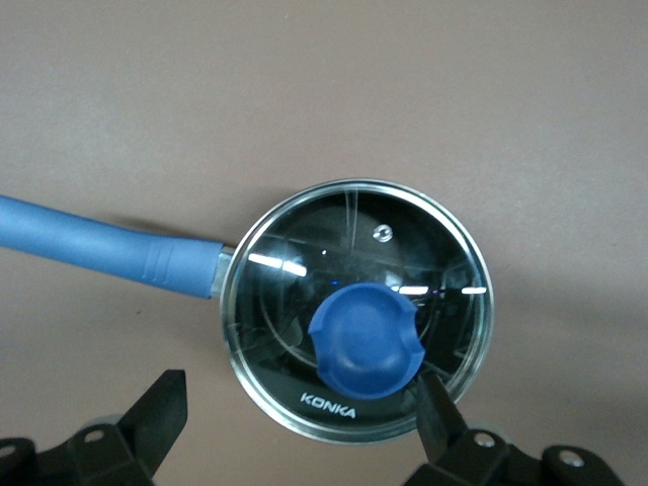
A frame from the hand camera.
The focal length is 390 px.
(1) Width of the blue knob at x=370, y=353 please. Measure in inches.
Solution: 2.1 inches
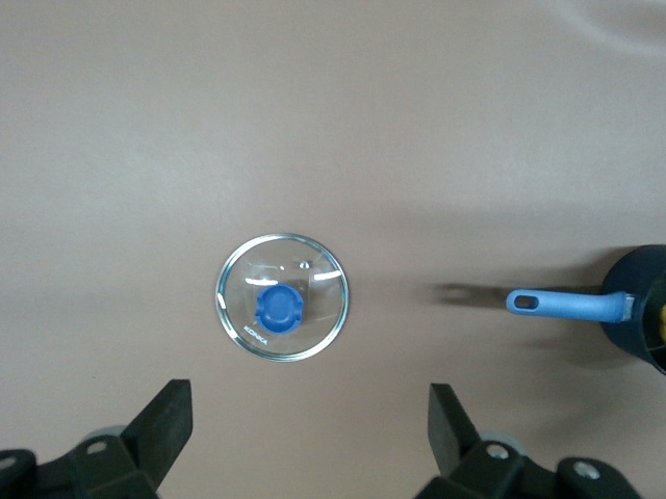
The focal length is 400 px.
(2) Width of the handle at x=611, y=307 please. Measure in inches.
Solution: 1.1 inches
